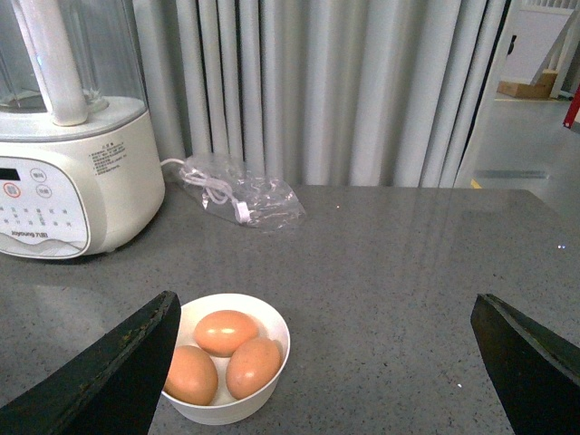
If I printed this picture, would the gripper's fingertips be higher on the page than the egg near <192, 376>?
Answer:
Yep
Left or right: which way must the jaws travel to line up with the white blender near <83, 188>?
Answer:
left
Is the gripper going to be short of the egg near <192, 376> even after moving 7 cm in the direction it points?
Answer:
Yep
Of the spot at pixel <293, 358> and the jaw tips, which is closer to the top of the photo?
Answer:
The jaw tips
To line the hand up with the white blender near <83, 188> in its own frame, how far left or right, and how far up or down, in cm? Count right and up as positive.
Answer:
[-24.3, -10.0]
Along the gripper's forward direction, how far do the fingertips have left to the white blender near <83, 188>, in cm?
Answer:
29.3
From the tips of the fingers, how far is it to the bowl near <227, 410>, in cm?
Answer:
21.2
